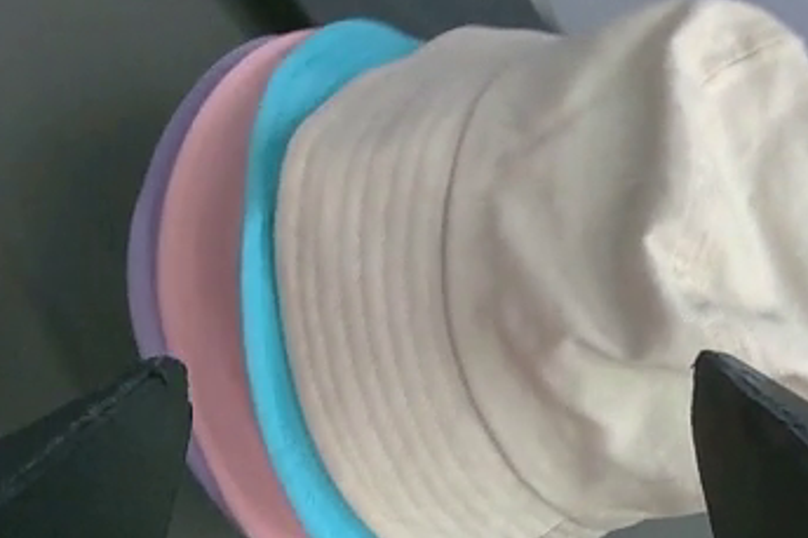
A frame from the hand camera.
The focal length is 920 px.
Prompt: Left or right: which way does the pink hat near 196,243 travel to reach the beige hat near 529,219 in this shot?
Response: right

Prompt: Does pushing the gripper 4.6 cm ahead make its fingertips overshoot the beige hat near 529,219? Return a boolean.
Response: false

